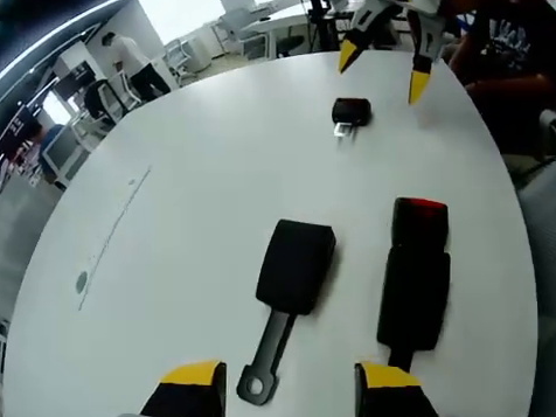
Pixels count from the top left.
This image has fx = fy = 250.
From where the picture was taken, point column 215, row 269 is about 0.245 m away.
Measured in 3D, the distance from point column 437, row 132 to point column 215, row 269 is 0.327 m.
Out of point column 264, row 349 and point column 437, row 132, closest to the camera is point column 264, row 349.
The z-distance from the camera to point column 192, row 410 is 0.054 m.
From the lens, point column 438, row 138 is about 0.266 m away.
